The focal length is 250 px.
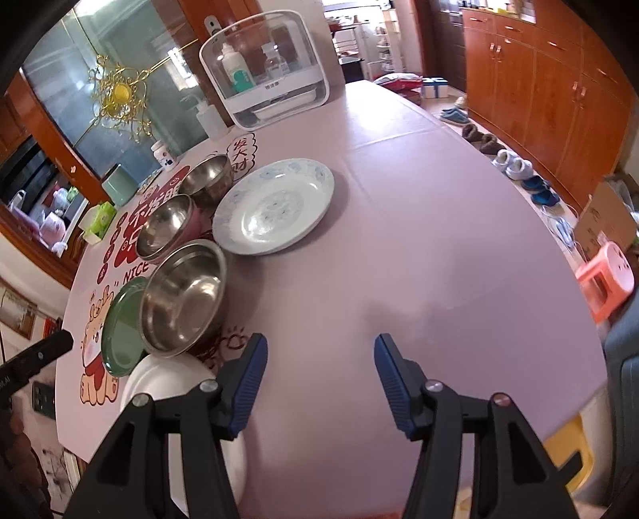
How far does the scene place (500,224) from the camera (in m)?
0.232

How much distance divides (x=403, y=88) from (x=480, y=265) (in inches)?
93.02

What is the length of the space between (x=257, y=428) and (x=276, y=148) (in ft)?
1.553

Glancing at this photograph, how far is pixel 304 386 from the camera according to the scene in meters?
0.210

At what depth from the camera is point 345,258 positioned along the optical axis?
0.267 m

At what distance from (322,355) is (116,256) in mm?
574

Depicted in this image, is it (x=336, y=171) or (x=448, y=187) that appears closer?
(x=448, y=187)

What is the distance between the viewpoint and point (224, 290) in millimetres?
231

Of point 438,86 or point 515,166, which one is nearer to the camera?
point 515,166

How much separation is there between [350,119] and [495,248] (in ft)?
1.265

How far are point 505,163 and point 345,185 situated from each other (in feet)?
4.985

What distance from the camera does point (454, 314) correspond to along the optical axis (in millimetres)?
203

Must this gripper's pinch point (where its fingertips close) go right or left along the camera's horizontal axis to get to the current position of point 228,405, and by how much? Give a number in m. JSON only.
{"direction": "left", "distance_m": 0.031}

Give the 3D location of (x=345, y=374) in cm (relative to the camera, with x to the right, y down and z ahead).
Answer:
(2.2, 9.0, 20.6)

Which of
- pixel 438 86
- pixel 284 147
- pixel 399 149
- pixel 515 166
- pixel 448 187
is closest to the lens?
pixel 448 187

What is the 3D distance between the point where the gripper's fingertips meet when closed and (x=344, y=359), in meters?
0.096

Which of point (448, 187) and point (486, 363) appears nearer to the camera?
point (486, 363)

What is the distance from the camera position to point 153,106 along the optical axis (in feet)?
1.624

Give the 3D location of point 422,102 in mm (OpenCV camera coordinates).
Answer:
(1001, -1701, 1807)

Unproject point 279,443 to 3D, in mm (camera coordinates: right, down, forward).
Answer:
(-38, 158, 186)

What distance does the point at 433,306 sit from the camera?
0.700ft

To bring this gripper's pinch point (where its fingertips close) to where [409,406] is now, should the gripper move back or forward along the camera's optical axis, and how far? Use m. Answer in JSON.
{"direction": "back", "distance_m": 0.062}

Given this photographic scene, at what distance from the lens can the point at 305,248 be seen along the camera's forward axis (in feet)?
0.947

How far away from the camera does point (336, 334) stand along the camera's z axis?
0.746ft

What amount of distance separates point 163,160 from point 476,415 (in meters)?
0.813

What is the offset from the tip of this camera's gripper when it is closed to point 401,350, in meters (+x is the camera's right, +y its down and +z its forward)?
(0.071, 0.031, 0.074)

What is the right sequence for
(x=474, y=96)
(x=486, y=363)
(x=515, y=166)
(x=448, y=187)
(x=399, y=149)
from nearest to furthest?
(x=486, y=363), (x=448, y=187), (x=399, y=149), (x=515, y=166), (x=474, y=96)
